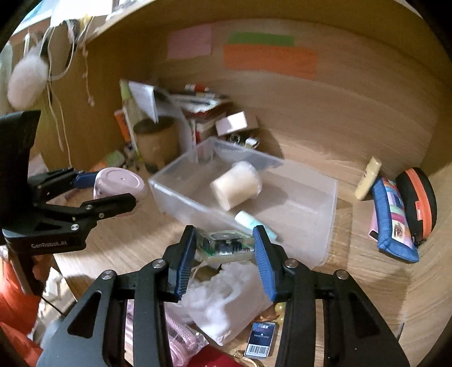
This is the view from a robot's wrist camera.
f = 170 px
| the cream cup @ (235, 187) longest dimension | 8.0 cm |
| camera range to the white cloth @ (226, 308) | 13.0 cm |
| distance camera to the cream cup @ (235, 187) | 26.5 cm |
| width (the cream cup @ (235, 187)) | 5.6 cm |
